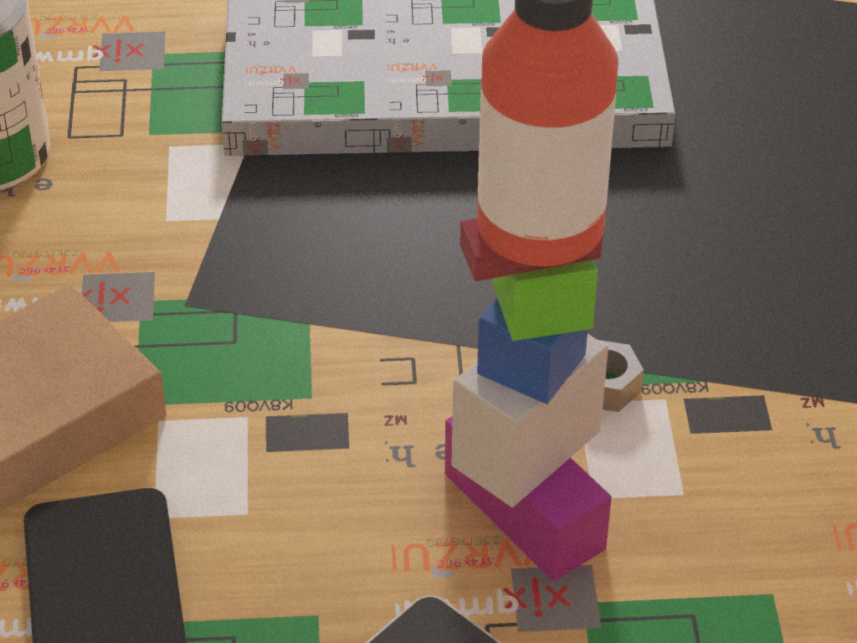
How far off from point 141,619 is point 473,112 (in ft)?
1.239

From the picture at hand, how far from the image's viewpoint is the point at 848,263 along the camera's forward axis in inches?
44.95

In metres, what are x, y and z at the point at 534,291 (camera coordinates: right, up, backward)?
(0.045, 0.013, -0.890)

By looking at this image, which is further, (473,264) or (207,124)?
(207,124)

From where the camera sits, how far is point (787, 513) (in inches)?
40.06

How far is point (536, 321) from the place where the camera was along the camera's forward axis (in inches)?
35.59

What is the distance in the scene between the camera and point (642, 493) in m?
1.026

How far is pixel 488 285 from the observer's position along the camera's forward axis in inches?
44.41

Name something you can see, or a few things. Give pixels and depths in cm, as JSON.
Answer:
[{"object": "block", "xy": [525, 427], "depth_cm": 93.5}]

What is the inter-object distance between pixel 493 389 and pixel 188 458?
0.602 feet

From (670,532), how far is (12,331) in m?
0.343

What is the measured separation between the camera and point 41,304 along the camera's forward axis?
106.9cm

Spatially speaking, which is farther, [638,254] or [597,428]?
[638,254]

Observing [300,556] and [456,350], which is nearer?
[300,556]

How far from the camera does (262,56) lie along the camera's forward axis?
4.021 ft

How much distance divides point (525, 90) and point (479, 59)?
42.0 centimetres

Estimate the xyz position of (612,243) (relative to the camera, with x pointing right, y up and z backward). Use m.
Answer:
(0.101, 0.043, -1.152)

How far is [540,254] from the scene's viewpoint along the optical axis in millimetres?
865
